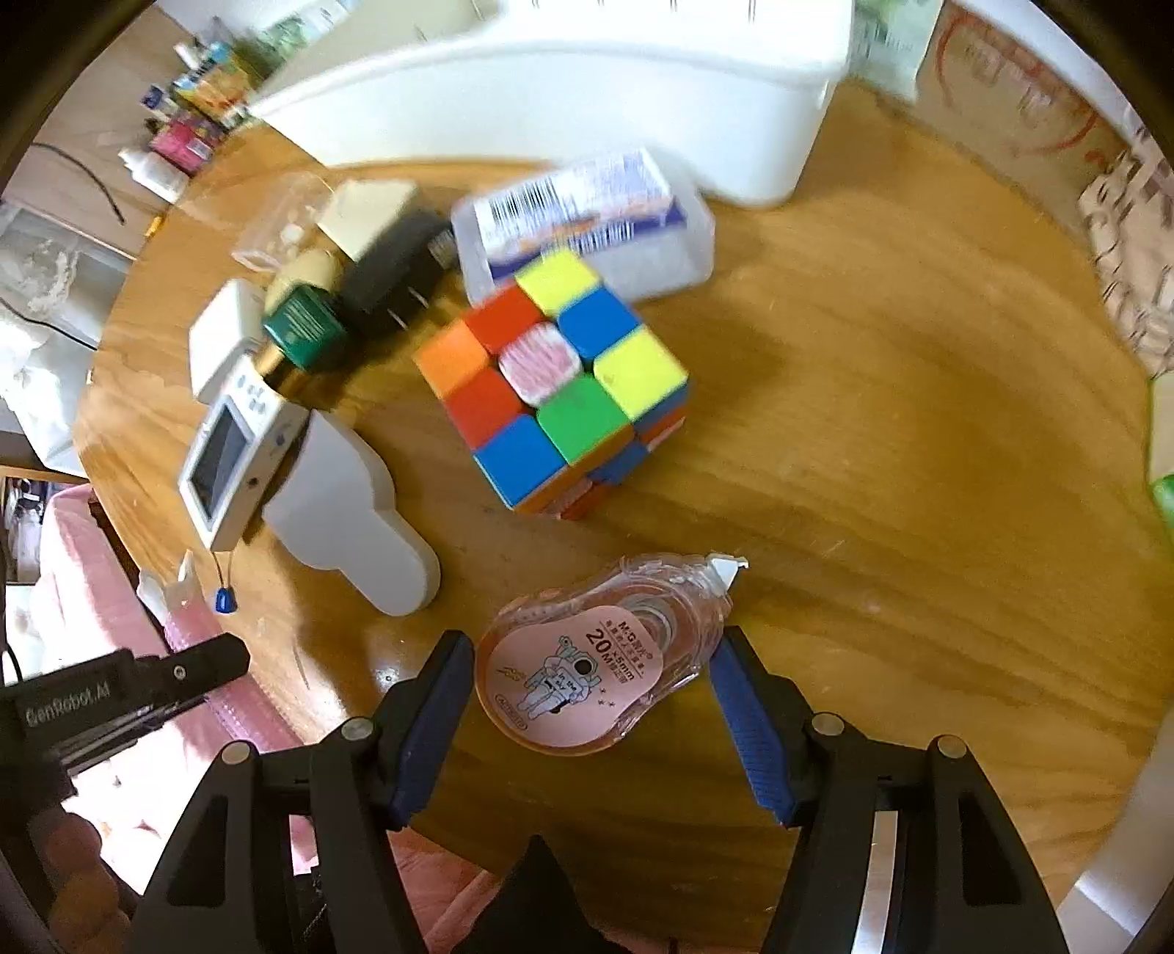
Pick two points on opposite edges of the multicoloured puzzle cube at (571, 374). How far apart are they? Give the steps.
True size ≈ 5.6 cm
Edge pixels: (473, 454), (640, 320)
Apparent size = √((640 - 473)² + (454 - 320)²) = 214 px
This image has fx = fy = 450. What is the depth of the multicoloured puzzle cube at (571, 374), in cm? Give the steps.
Depth = focal length × true size / apparent size = 450 × 5.6 / 214 = 11.8 cm
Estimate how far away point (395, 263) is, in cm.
15.3
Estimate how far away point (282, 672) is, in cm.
18.3
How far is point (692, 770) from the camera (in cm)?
15.2
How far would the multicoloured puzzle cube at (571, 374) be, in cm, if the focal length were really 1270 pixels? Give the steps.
Depth = focal length × true size / apparent size = 1270 × 5.6 / 214 = 33.2 cm
